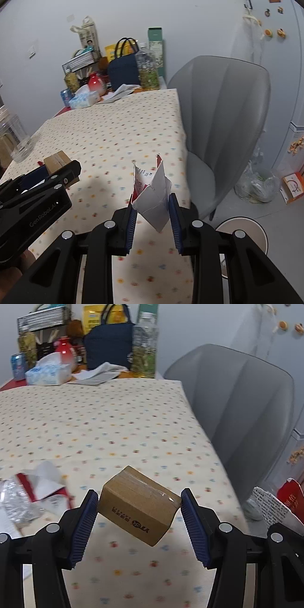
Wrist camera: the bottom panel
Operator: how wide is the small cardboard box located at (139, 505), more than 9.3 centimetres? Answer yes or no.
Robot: No.
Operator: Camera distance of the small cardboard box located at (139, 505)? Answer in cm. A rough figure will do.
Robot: About 10 centimetres.
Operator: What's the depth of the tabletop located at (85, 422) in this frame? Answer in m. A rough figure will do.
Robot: It's 0.35 metres away.
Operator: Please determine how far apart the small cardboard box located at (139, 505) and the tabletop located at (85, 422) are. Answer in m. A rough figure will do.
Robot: My estimate is 0.29 metres.
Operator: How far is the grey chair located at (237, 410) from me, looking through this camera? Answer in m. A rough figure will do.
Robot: The depth is 0.51 metres.
